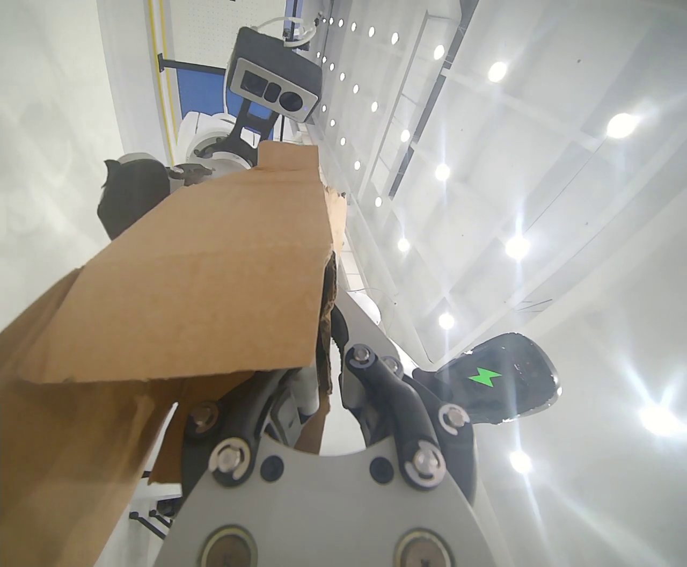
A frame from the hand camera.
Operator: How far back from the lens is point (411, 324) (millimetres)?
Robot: 5192 mm.
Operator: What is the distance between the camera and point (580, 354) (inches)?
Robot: 118.4 in.
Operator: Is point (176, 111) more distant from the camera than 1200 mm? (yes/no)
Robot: Yes.
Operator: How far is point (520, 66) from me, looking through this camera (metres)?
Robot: 3.333 m.
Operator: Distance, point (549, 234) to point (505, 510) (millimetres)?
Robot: 3919 mm.
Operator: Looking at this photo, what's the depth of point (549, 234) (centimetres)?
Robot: 350.9 cm.
